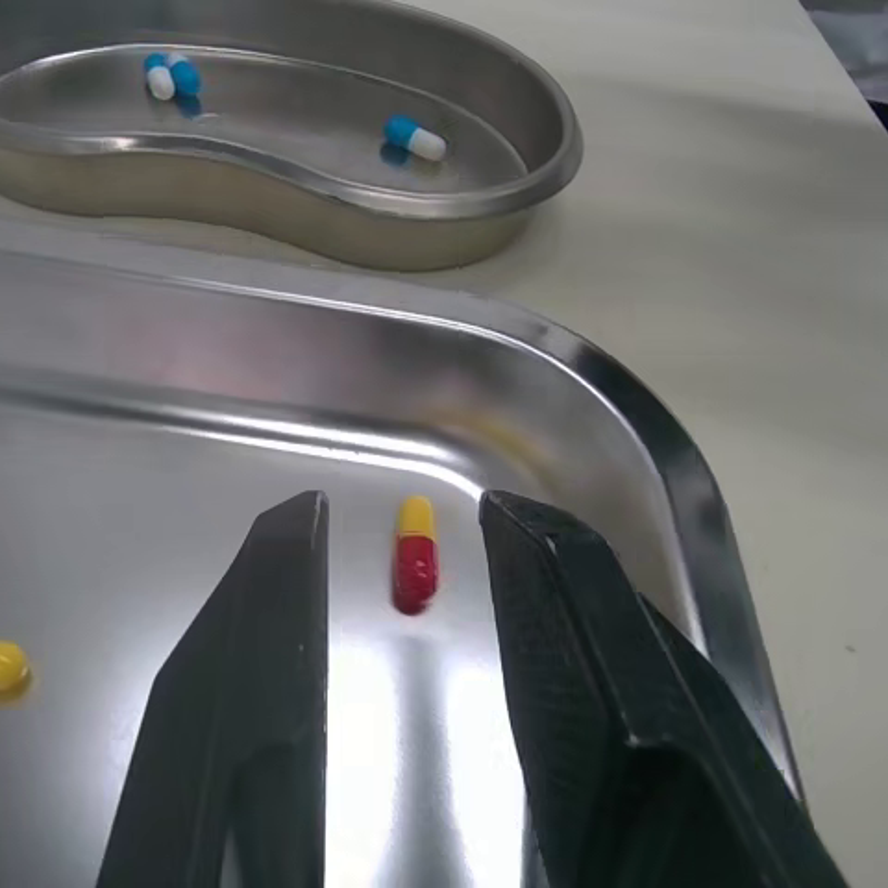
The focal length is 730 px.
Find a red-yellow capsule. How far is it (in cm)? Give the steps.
Location: (417, 550)
Edge pixels: (414, 613), (418, 497)
Size in pixels = √((418 − 414)² + (613 − 497)²) = 116 px
True size ≈ 2.2 cm
Distance = focal length × true size / size in pixels = 730 × 2.2 / 116 = 13.8 cm
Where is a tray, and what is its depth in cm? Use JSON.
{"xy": [34, 87], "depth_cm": 20.9}
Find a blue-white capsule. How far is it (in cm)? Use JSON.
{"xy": [404, 134], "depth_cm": 22.0}
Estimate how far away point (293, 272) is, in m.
0.143
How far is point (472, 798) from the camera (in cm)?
11.0
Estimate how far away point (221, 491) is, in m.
0.139
